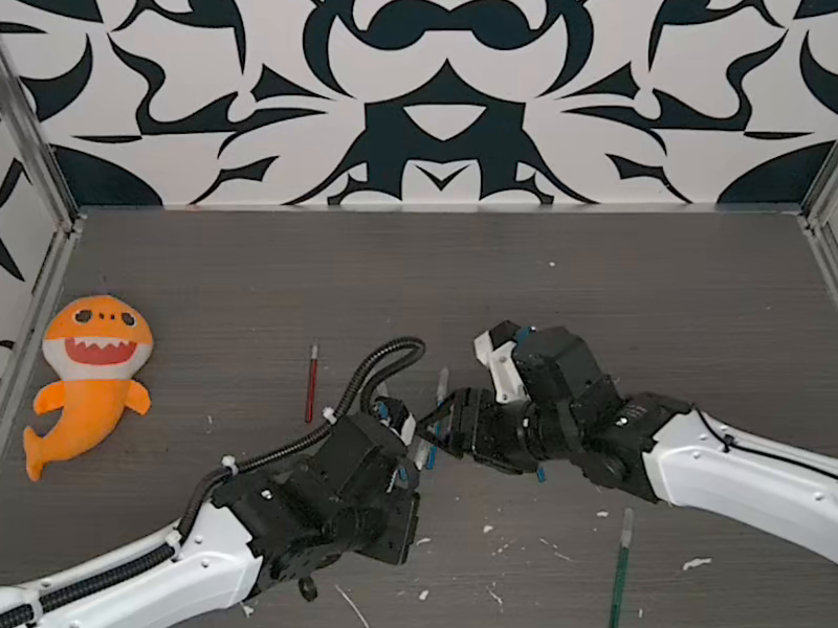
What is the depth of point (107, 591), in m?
0.481
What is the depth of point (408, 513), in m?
0.730
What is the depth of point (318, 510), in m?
0.631
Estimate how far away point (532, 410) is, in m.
0.743
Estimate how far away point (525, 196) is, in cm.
126.3
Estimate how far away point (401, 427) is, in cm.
77.0
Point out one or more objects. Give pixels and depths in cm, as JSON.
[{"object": "red knife", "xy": [309, 400], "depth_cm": 101.2}, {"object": "black corrugated cable", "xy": [172, 544], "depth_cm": 52.0}, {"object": "orange shark plush toy", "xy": [95, 346], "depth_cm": 96.6}, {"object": "green knife", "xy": [623, 552], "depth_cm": 89.4}]
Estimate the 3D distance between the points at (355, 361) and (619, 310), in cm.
57.1
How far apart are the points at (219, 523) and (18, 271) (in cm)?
74.9
